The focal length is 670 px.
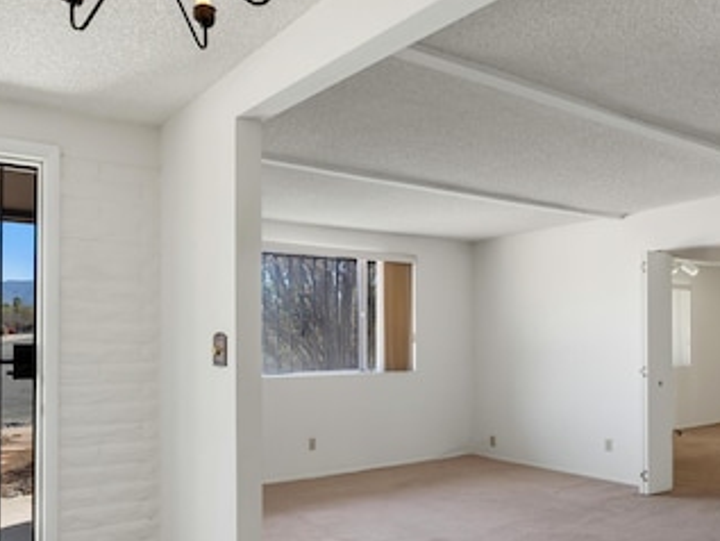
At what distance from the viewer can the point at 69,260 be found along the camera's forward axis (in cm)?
335

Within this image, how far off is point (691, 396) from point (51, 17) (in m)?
9.17

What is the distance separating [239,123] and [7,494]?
3.60 m

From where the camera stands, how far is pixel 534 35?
2.69 meters

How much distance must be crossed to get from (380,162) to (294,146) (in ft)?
2.06

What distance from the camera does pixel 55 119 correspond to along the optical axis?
3.43 metres

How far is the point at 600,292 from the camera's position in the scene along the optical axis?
6.35 m

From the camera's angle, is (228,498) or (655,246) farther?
(655,246)

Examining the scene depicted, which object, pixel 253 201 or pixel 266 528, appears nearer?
pixel 253 201

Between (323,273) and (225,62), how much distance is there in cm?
390

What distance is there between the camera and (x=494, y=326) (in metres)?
7.39

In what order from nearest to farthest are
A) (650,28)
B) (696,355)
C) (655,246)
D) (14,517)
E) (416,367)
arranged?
(650,28), (14,517), (655,246), (416,367), (696,355)

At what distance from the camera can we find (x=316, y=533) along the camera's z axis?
4.30m

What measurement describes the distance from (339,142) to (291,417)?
3062 mm

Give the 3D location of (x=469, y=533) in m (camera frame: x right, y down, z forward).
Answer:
(0.72, 1.75, 4.27)

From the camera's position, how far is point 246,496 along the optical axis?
9.07 feet

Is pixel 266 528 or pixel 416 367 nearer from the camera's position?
pixel 266 528

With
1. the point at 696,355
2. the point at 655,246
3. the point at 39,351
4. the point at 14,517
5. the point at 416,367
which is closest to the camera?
the point at 39,351

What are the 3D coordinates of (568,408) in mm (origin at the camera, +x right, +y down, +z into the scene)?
(2055, 1371, 6488)

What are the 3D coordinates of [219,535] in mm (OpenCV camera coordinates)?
(-632, 1189, 2872)

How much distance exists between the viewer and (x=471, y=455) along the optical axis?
23.8ft

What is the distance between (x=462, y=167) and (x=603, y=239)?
252 centimetres

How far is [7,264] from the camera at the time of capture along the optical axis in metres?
3.64
